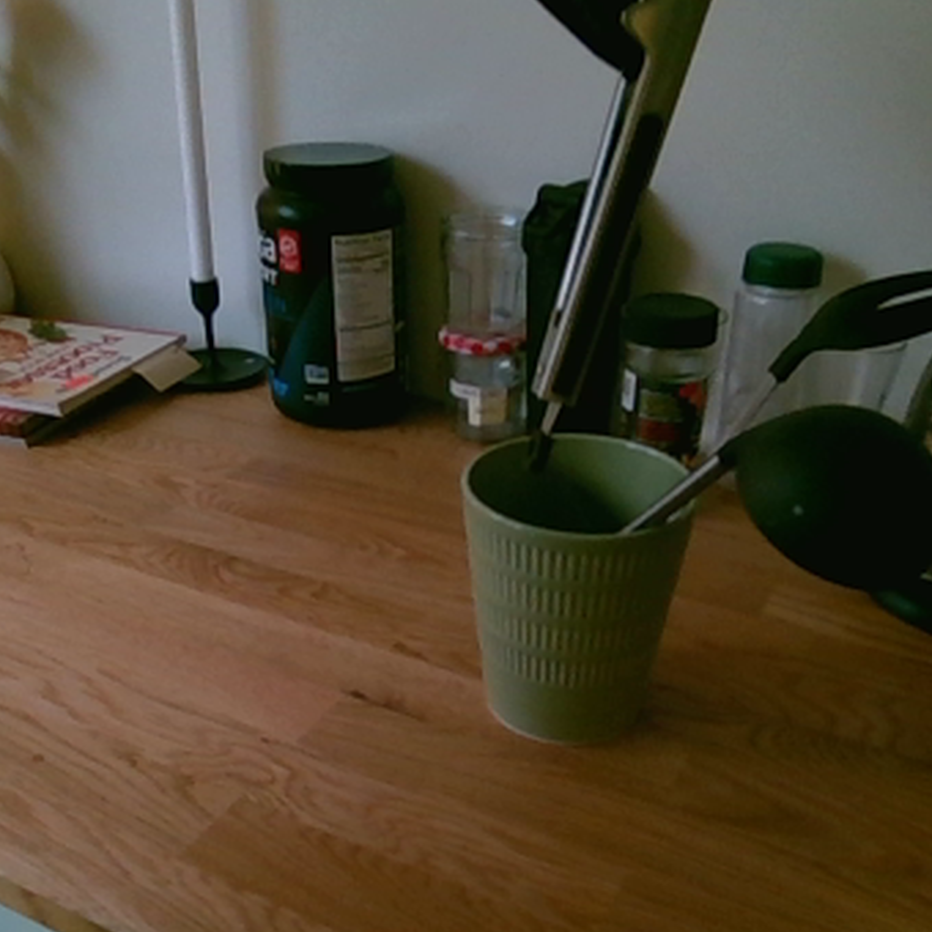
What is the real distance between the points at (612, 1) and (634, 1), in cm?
1.1
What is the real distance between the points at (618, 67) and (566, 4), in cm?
3.6
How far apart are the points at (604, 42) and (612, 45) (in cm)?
0.5
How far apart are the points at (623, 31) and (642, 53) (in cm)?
1.4
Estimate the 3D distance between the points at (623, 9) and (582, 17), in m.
0.02
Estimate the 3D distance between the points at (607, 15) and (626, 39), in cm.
1.4
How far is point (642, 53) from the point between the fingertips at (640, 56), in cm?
0.8
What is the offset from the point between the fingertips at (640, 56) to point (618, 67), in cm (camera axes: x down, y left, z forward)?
0.6, 1.0, -0.2
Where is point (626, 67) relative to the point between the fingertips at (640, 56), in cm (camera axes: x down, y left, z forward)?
0.8, 0.7, -0.7
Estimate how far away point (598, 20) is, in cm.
46.3
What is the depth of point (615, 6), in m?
0.46
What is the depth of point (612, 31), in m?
0.47
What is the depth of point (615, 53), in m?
0.47
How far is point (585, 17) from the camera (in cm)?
46.6
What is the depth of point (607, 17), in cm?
46.4
